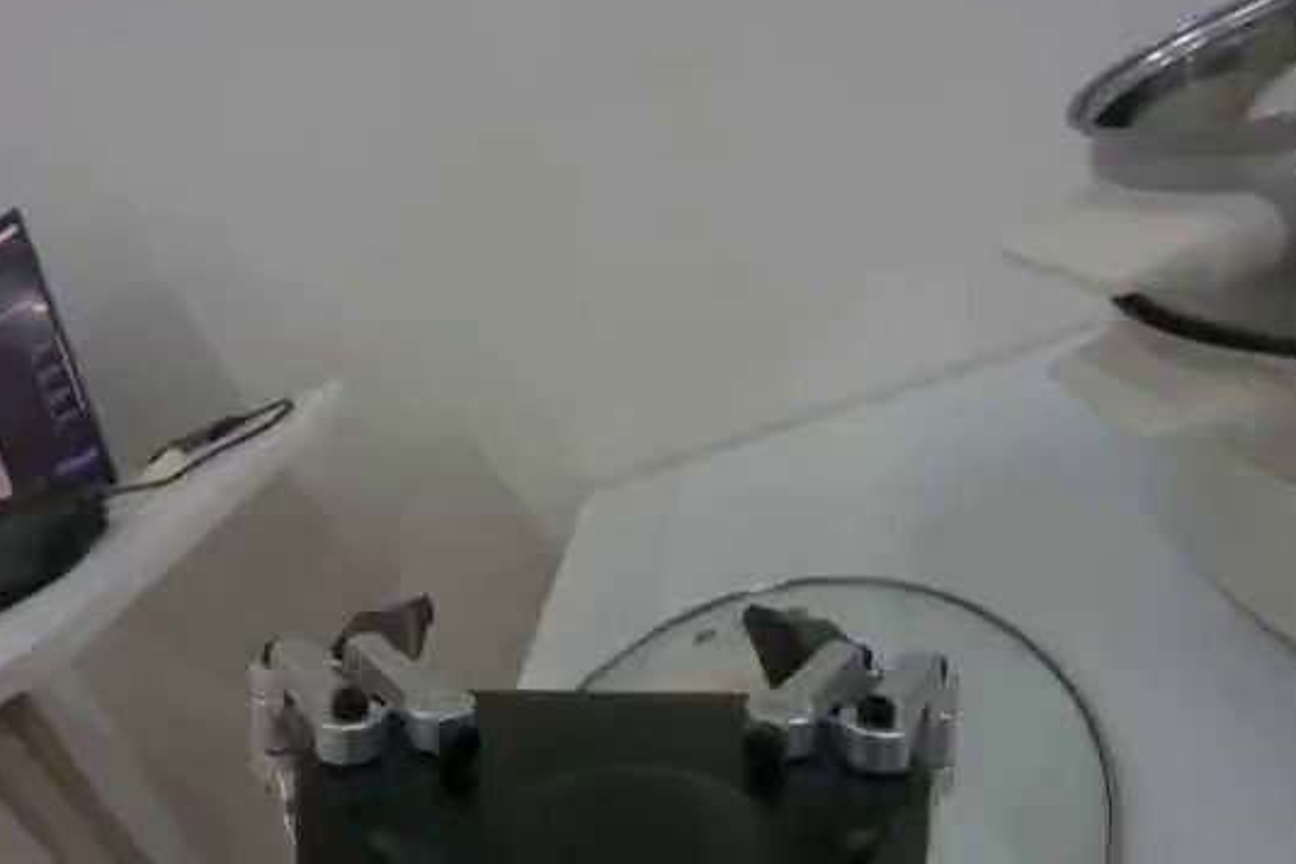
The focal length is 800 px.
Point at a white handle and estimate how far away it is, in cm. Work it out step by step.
Position in the image: (1168, 391)
Edge pixels: (1064, 357), (1277, 425)
Span in pixels = sqrt((1277 - 1064)**2 + (425 - 357)**2) = 224 px
Physical span ~ 8.1 cm
Depth = focal length * physical span / span in pixels = 800 * 8.1 / 224 = 28.9 cm
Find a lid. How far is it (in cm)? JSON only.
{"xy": [1027, 809], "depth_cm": 31.2}
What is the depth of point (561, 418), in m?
0.766
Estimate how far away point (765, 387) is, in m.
0.704
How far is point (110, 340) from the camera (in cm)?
85.5
